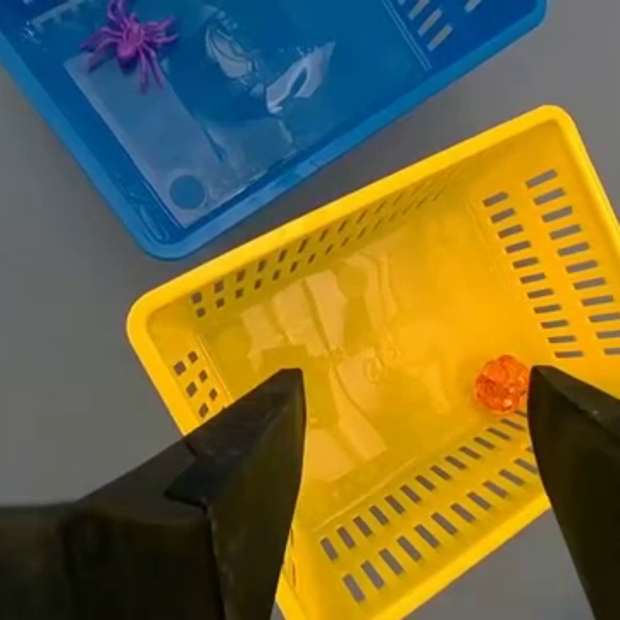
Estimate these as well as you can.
### Do you disagree or agree: the gripper isn't to the left of the purple spider in the wrist camera image.
agree

### To back off from the purple spider, should the gripper head left or right in the camera's view?
right

### Would the yellow tray at column 462, row 266 have to move leftward in the picture to reach its centre?
yes

